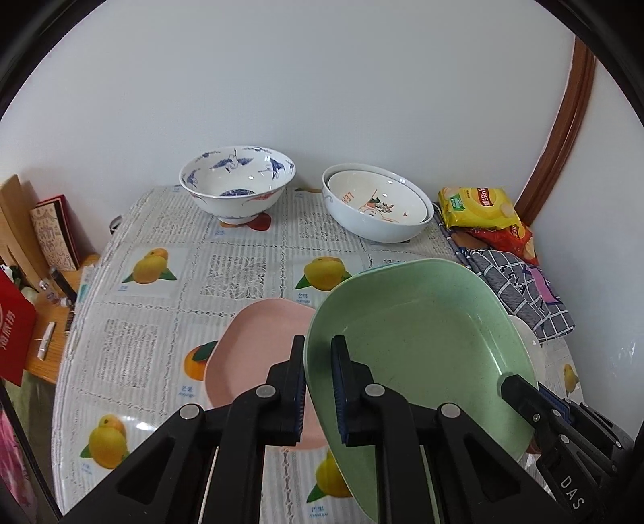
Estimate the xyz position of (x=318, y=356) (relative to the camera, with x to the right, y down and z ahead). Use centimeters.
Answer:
(0.0, 3.6, 11.6)

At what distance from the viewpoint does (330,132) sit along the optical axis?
1.328ft

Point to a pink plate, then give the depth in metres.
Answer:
(258, 363), 0.236 metres

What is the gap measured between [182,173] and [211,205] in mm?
89

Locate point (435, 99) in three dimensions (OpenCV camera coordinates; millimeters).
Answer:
(233, -358, 352)

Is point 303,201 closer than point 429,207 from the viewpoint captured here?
No

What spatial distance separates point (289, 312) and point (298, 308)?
0.43 inches

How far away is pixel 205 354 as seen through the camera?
0.235 meters

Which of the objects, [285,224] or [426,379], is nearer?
[426,379]

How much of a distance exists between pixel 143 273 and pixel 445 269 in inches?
13.84

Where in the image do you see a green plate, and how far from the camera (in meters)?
(423, 343), 0.145 meters

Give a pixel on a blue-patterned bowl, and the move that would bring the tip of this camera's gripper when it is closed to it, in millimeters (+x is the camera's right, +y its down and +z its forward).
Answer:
(238, 181), offset (-144, -212, 274)

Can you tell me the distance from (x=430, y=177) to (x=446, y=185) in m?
0.054

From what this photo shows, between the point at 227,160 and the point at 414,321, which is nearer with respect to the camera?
the point at 414,321

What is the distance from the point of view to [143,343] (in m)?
0.224

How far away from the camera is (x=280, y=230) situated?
0.376 metres

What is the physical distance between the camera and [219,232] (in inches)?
13.95

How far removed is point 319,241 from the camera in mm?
374

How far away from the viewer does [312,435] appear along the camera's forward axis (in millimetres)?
194

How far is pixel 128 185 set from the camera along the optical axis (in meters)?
0.399
